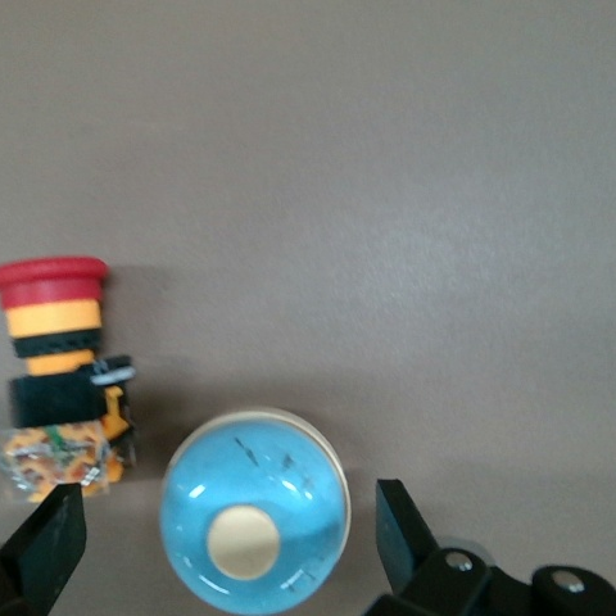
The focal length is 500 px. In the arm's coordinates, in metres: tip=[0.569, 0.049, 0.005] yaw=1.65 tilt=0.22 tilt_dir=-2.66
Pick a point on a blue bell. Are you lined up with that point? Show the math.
Blue bell: at (254, 517)
Going straight down, the gripper lands at: (229, 490)
Error right in the picture ≈ 0.011 m
Error up in the picture ≈ -0.002 m
Picture right, in the arm's axes = (cos(yaw), sin(yaw)) = (cos(1.65), sin(1.65)) = (-0.079, 0.997)
Picture up, in the arm's axes = (-sin(yaw), cos(yaw)) = (-0.997, -0.079)
Move = error right × picture right + error up × picture up = 0.011 × (-0.079, 0.997) + (-0.002) × (-0.997, -0.079) = (0.001, 0.011) m
Goal = tip + move = (0.569, 0.049) + (0.001, 0.011) = (0.570, 0.060) m
Length of the move = √(0.001² + 0.011²) = 0.011 m
Lined up (within 0.02 m)? 0.011 < 0.02, so yes
